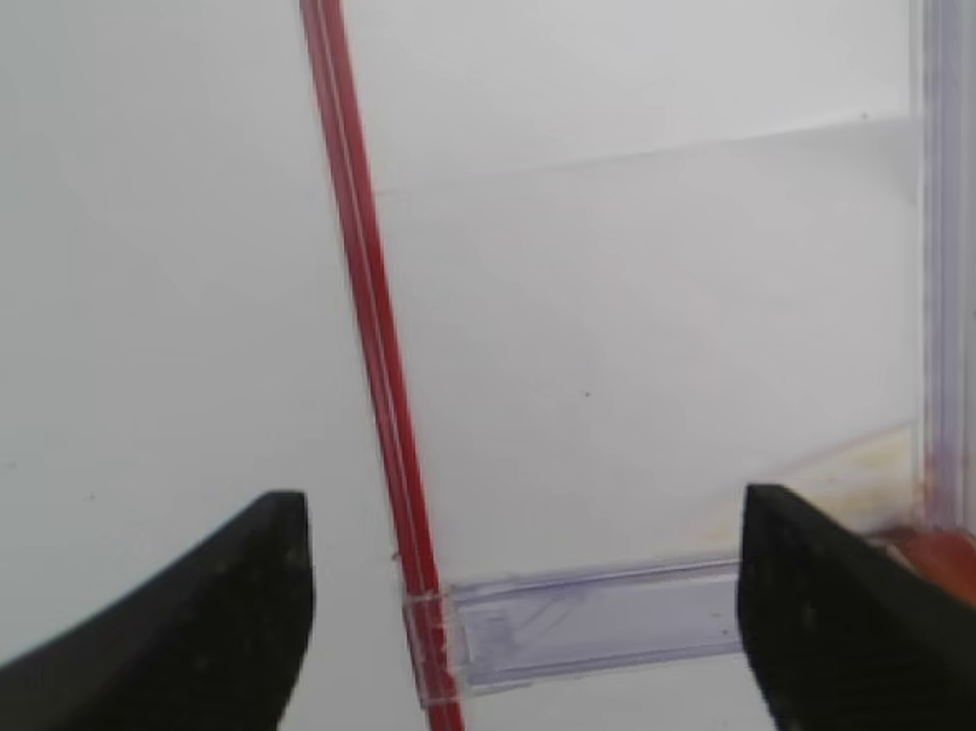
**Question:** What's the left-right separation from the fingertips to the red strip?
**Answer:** left: 4.2 cm

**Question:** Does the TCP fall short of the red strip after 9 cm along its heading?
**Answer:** yes

